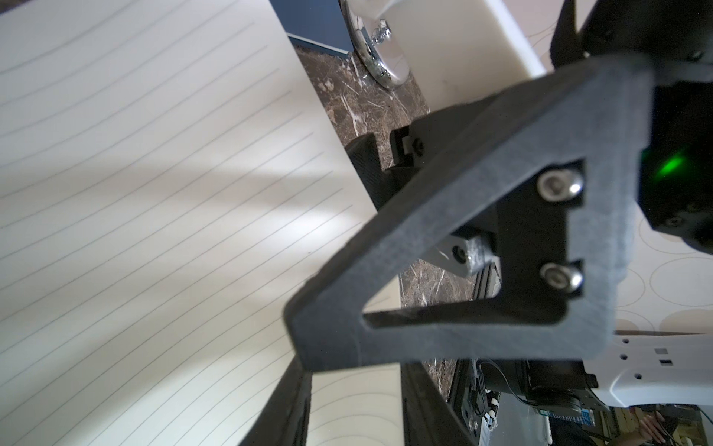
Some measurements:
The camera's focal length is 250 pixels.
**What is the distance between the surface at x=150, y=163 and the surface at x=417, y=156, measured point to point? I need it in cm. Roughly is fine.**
approximately 13 centimeters

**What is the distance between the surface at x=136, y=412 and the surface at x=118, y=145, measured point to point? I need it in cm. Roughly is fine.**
approximately 12 centimeters

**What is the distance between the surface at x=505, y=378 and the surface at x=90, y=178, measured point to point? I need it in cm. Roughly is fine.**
approximately 48 centimeters

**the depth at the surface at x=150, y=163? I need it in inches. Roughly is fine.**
approximately 5 inches

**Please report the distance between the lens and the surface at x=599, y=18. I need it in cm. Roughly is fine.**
approximately 10 centimeters

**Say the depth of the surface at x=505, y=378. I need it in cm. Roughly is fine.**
approximately 36 centimeters

